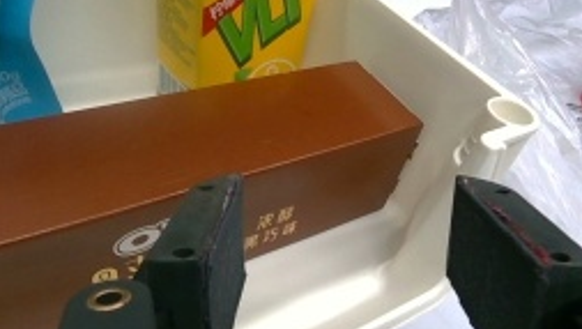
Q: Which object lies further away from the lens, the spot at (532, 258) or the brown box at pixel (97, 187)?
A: the brown box at pixel (97, 187)
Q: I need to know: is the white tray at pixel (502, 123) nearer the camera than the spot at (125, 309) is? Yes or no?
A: no
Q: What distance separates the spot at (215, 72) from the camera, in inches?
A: roughly 9 inches
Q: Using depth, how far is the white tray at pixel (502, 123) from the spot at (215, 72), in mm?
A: roughly 131 millimeters
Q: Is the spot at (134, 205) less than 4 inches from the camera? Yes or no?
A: no
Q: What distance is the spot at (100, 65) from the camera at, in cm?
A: roughly 27 centimeters
